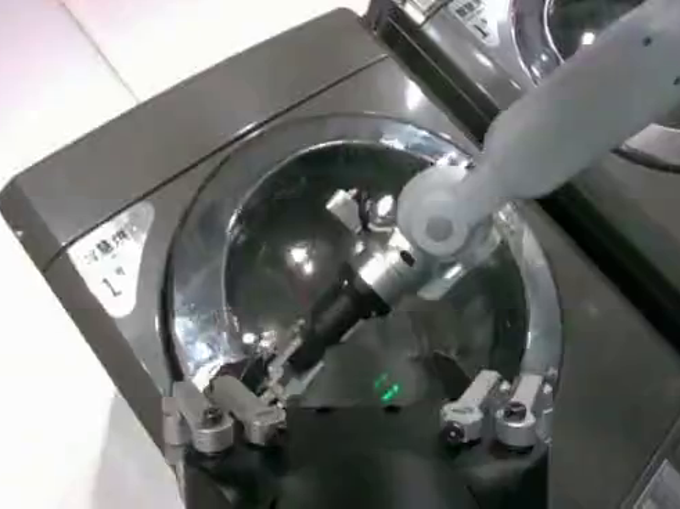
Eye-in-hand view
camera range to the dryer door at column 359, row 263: 0.44 m
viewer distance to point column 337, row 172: 0.69 m
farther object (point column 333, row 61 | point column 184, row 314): point column 333, row 61
